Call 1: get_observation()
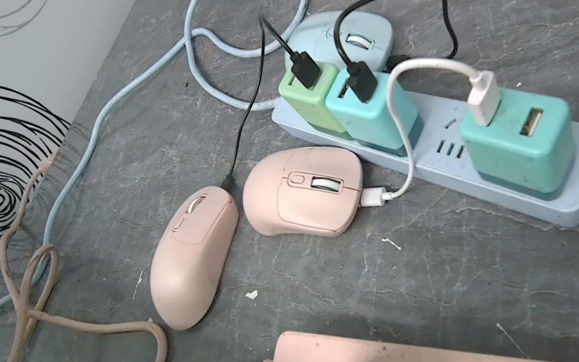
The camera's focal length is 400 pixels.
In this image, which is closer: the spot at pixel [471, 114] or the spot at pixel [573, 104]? The spot at pixel [471, 114]
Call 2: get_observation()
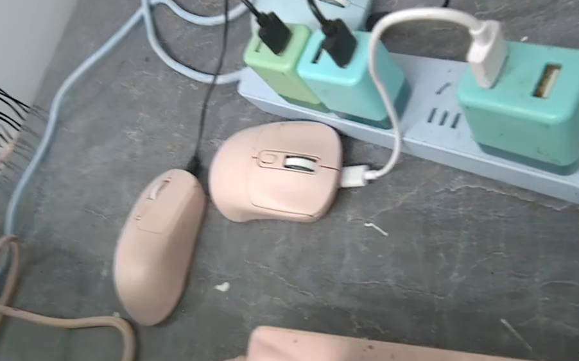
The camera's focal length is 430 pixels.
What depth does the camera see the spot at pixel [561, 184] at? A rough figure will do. Around 7 in
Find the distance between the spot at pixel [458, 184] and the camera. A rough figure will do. Around 9 in
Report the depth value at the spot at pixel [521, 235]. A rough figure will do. Around 8 in
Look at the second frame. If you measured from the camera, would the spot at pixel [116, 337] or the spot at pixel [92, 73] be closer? The spot at pixel [116, 337]
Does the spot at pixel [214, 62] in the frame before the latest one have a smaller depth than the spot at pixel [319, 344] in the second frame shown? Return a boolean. False
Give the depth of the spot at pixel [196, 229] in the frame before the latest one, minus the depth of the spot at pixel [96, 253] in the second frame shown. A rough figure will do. -3 in
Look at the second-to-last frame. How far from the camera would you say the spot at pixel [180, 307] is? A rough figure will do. Around 13 in
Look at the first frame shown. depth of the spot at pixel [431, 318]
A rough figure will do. Around 8 in
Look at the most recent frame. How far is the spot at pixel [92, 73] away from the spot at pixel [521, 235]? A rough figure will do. Around 20 in
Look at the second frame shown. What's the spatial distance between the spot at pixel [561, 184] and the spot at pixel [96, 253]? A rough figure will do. Around 15 in
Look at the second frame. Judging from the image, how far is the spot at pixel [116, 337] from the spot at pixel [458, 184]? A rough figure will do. Around 11 in
